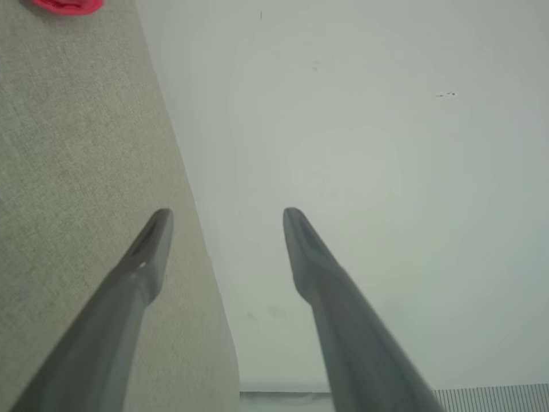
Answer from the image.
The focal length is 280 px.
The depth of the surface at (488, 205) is 76.5 cm.
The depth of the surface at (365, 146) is 65.4 cm.
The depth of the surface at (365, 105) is 60.5 cm.
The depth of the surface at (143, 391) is 23.4 cm.
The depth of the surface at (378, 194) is 72.4 cm.
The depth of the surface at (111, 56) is 23.3 cm.
